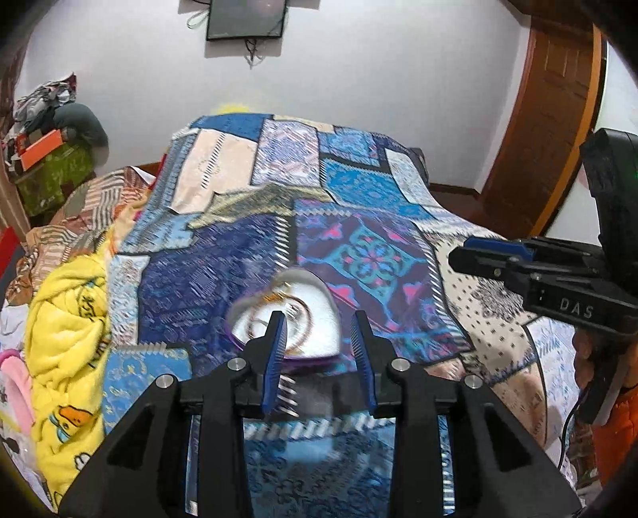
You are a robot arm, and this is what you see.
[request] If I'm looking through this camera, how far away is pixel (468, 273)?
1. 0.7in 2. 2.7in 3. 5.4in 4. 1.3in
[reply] 3.
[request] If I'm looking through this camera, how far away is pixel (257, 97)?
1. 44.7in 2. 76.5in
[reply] 1.
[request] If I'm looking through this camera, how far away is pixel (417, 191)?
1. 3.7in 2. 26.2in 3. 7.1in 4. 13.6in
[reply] 2.
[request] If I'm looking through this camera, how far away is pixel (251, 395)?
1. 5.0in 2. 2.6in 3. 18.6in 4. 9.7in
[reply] 2.
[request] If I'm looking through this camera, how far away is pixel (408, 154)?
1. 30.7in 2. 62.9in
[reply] 1.
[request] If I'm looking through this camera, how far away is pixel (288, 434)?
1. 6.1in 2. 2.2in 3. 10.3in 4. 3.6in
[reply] 1.
